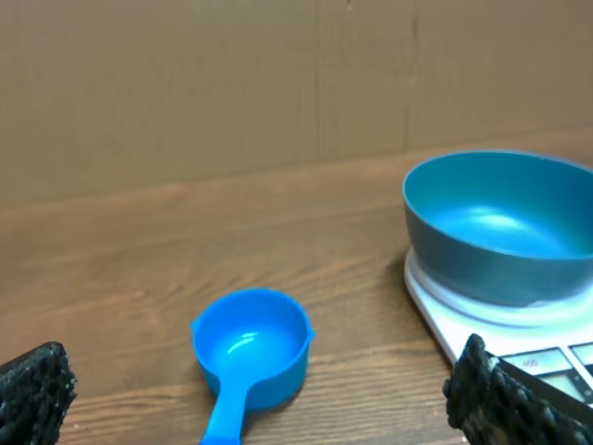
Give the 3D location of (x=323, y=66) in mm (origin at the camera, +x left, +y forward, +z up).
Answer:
(-37, 577, 223)

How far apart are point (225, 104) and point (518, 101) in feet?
1.537

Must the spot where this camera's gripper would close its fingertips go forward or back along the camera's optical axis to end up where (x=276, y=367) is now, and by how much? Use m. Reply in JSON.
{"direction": "forward", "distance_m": 0.221}

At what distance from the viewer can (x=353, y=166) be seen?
63.0cm

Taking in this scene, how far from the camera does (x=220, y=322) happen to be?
32.3 centimetres

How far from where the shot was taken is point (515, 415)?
78mm

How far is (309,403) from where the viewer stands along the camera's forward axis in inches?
11.55

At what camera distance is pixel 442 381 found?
306 millimetres

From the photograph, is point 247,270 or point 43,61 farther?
point 43,61

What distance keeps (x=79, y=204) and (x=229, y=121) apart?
256 millimetres

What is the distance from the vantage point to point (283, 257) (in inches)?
17.49

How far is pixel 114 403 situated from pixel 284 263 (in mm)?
209

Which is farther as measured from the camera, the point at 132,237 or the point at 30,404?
the point at 132,237

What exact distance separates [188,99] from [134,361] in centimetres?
37.3

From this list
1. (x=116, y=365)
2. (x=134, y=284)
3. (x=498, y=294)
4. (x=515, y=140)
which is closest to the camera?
(x=498, y=294)

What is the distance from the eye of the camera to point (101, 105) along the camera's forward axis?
539 mm

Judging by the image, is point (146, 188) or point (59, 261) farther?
point (146, 188)

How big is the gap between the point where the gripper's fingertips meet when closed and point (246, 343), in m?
0.252

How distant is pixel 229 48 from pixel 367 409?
46.8cm

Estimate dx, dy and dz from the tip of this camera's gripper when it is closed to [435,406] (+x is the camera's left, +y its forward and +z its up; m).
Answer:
(-0.105, 0.194, -0.096)

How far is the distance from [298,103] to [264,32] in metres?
0.108

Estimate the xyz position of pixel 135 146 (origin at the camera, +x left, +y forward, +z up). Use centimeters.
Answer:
(23.9, 57.8, 11.2)

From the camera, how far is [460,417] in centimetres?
9.8

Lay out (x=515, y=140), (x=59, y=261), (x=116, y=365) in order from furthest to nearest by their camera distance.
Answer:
(x=515, y=140) → (x=59, y=261) → (x=116, y=365)

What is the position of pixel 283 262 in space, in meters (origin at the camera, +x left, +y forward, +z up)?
(0.015, 0.436, -0.043)

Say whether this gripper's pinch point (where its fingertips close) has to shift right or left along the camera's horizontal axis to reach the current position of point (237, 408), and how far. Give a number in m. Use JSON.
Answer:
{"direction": "left", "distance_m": 0.028}

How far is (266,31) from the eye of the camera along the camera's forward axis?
1.764 ft
